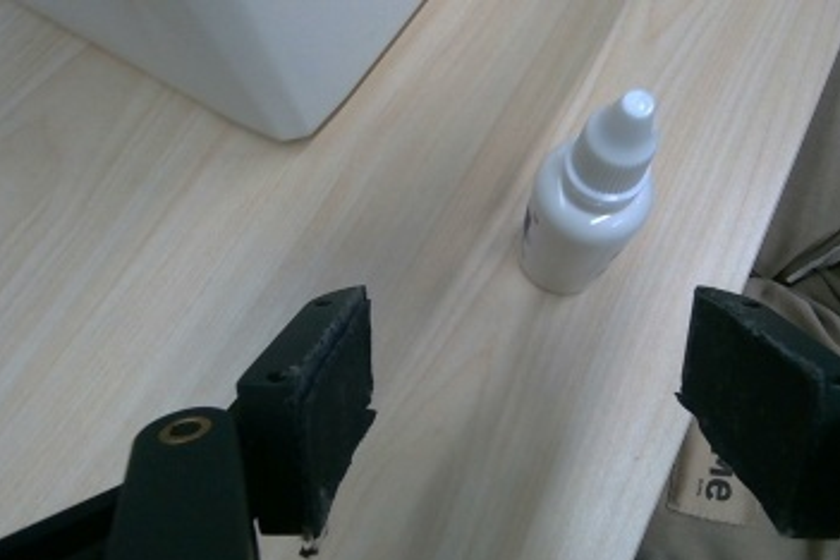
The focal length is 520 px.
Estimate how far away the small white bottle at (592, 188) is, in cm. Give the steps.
Real size ≈ 2.9 cm
Opposite edges: (550, 153), (638, 228)
Size in the image = √((638 − 550)² + (228 − 153)²) = 116 px
Distance = focal length × real size ÷ size in the image = 520 × 2.9 ÷ 116 = 13.0 cm
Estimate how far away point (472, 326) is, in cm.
17.2
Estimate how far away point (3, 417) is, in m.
0.16
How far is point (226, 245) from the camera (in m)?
0.18
